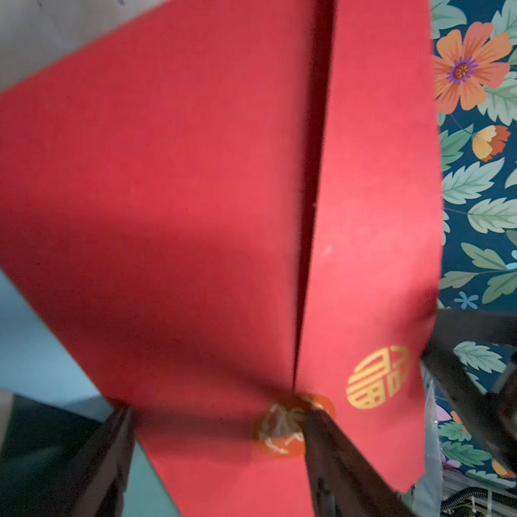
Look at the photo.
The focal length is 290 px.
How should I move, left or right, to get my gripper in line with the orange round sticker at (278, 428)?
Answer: right
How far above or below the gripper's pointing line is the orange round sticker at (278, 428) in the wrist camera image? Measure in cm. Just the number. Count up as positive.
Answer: -1.0
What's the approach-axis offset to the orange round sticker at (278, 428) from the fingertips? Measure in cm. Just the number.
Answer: 0.5
